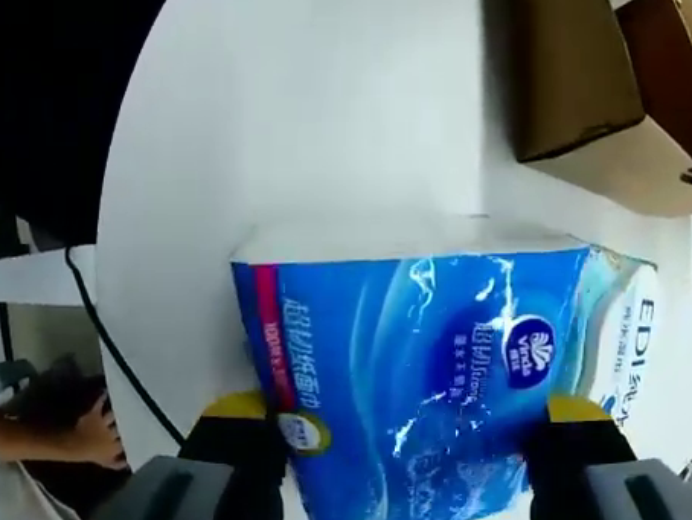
**From where this photo was taken, how far away is the soft blue tissue pack at pixel <447, 366>? In mm, please.**
76mm

**Camera-to-point at <540, 104> range? In mm, please.**
147mm

**So how far away from us is the box at pixel <584, 46> in this picture? In mm, please.**
104mm

